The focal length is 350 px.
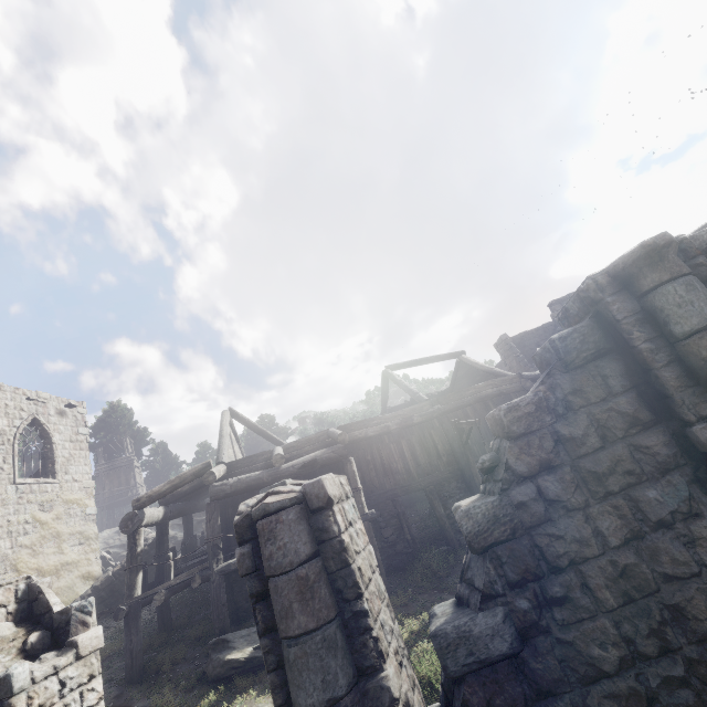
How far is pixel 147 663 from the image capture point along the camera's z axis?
33.8 ft

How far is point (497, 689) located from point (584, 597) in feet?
4.31

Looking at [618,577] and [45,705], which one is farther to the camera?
[45,705]

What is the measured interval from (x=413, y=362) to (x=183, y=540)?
573 inches

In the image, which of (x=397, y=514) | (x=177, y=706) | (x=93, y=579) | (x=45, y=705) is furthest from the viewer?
(x=93, y=579)

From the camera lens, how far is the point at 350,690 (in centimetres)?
358

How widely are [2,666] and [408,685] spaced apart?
539 centimetres

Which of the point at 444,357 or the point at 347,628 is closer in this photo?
the point at 347,628

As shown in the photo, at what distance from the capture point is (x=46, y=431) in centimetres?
1702

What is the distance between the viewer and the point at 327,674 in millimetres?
3533

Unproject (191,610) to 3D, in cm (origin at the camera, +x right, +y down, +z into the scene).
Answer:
(-618, 981, 1351)

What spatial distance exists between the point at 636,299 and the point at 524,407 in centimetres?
187

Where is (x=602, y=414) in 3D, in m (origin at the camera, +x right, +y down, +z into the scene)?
(2.96, 0.73, 4.21)

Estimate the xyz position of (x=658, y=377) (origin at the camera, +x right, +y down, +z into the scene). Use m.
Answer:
(3.49, 0.27, 4.04)

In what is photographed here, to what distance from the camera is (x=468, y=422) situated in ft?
38.9

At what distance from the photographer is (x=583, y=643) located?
362 cm

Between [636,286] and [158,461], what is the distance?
61579 millimetres

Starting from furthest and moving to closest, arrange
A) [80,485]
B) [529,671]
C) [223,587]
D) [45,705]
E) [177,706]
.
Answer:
[80,485]
[223,587]
[177,706]
[45,705]
[529,671]

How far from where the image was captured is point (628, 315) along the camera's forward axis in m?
4.27

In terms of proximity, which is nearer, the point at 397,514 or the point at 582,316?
the point at 582,316

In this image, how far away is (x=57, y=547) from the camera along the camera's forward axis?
1534 cm

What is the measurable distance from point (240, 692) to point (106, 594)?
11.6 meters

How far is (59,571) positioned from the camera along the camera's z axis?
49.1 feet
